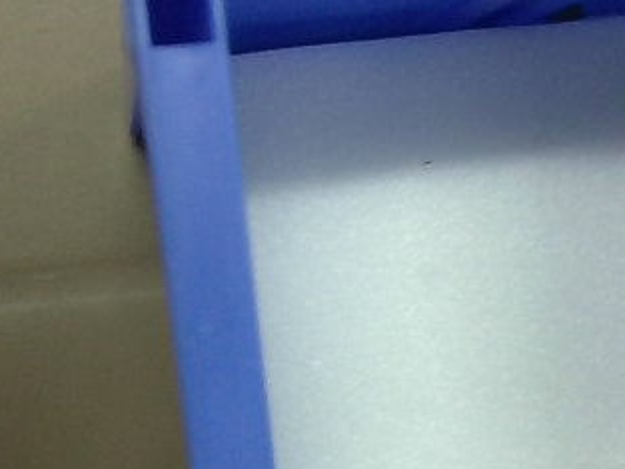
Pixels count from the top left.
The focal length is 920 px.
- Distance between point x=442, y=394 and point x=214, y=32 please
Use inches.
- 5.7 inches
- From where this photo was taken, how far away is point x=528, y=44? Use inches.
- The depth is 9.8 inches.
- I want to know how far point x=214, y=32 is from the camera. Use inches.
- Close to 5.0 inches.
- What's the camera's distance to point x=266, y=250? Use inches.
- I'd say 9.2 inches.
